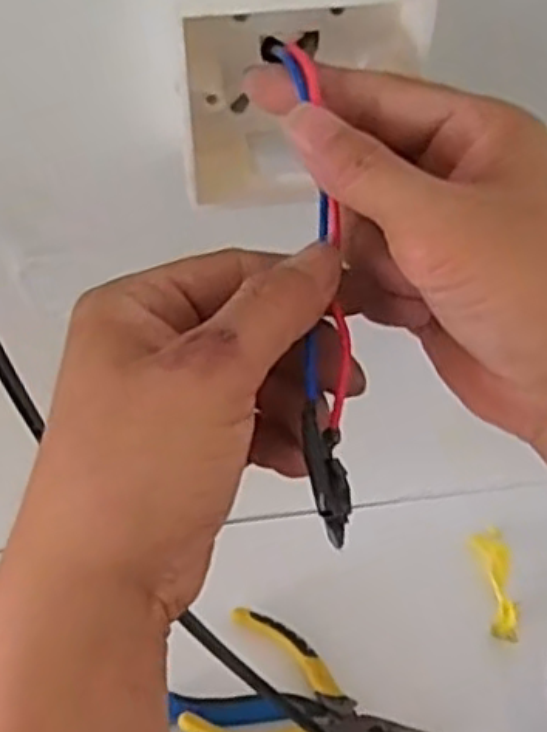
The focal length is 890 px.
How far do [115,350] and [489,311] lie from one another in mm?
110

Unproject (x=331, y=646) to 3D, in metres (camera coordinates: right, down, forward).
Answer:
(0.040, 0.195, 0.607)

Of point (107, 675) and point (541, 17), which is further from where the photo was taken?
point (541, 17)

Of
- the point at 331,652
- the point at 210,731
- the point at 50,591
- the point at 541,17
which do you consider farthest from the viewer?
the point at 331,652

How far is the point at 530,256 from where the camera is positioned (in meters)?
0.263

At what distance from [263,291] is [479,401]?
0.086 m

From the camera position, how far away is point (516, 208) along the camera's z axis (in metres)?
0.267

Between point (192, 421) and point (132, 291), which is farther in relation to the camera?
point (132, 291)

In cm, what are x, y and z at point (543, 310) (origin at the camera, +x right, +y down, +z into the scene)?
(7.8, -1.6, 26.1)

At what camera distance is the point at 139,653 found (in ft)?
0.820

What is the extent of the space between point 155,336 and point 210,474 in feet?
0.158

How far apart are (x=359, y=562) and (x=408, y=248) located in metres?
0.398

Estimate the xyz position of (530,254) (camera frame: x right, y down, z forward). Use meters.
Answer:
(0.075, -0.032, 0.263)

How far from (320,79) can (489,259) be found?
0.087 m

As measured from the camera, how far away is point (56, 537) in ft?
0.783

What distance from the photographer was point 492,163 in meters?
0.278

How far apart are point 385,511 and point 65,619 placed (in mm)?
424

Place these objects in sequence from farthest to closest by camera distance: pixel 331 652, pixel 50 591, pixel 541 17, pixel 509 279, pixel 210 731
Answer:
1. pixel 331 652
2. pixel 210 731
3. pixel 541 17
4. pixel 509 279
5. pixel 50 591

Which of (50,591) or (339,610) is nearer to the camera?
(50,591)

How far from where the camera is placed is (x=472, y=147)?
28.5cm

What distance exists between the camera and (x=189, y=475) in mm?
240

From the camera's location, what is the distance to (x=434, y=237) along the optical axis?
10.48 inches

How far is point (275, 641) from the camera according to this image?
0.564m
